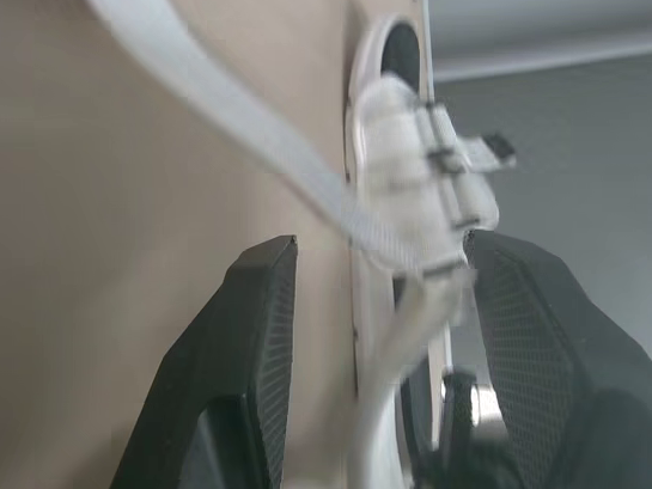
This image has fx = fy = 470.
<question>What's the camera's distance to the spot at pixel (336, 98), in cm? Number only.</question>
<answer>27.9</answer>
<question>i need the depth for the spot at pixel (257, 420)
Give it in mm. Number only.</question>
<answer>64</answer>
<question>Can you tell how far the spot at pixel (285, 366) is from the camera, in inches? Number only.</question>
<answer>3.3</answer>
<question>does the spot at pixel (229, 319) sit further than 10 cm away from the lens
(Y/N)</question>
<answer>N</answer>
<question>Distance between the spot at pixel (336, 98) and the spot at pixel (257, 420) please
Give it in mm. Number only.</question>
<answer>241</answer>
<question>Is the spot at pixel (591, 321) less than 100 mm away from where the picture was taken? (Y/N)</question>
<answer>Y</answer>
